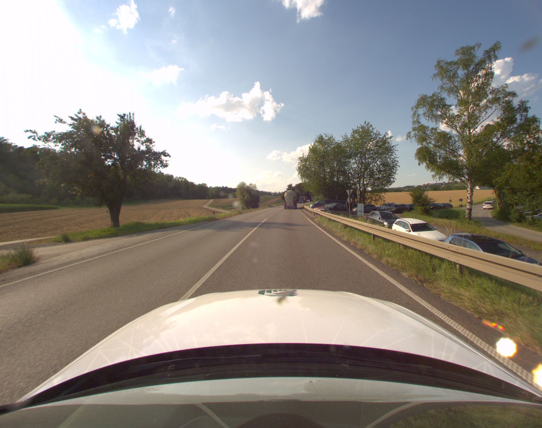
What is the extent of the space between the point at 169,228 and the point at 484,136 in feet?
79.7

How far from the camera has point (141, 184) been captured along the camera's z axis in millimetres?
25283

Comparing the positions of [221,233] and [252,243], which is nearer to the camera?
[252,243]

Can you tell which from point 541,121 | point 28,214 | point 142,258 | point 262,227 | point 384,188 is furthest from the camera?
point 28,214

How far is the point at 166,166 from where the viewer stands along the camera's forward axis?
21.4 metres

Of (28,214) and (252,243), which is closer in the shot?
(252,243)

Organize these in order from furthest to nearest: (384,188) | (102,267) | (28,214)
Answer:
(28,214), (384,188), (102,267)

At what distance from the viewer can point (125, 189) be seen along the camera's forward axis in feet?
66.5

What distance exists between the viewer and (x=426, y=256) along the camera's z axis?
550 centimetres

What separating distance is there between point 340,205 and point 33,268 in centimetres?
2614

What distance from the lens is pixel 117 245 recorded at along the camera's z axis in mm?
9410

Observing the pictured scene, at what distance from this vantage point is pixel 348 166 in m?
43.4

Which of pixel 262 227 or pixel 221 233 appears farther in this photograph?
pixel 262 227

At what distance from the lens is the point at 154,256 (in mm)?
6952

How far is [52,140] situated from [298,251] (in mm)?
25557

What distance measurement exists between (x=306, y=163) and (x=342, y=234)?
113ft

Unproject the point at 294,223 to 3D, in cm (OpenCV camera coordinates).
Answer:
(170, 63, 1694)

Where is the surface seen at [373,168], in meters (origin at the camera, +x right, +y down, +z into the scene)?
(17.77, -7.70, 39.88)

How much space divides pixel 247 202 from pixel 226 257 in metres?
64.8

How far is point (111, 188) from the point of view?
72.4ft

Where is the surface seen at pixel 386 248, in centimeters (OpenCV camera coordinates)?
(321, 93, 654)

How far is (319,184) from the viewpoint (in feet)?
135

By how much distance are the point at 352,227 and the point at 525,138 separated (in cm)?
1773
